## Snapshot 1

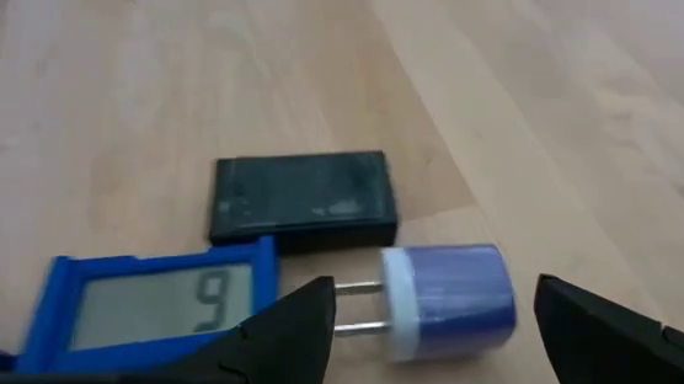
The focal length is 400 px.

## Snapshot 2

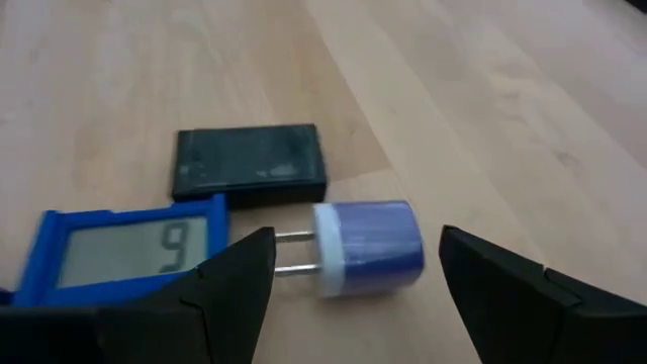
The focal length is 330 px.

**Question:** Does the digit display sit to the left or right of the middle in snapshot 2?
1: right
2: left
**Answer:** 2

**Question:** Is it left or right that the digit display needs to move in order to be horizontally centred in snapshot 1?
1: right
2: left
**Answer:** 1

